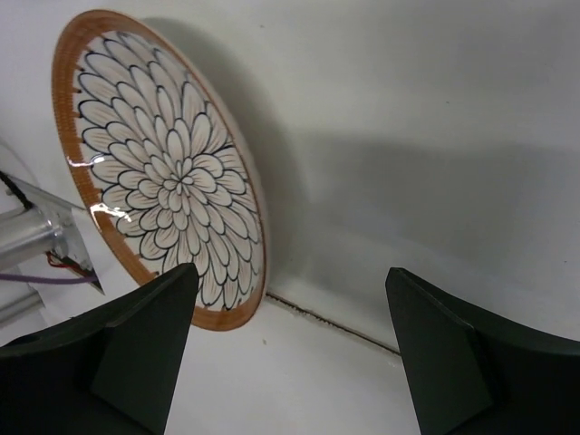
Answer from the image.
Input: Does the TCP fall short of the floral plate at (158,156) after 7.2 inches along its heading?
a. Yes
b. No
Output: b. No
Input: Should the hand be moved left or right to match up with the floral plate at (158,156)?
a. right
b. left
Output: b. left
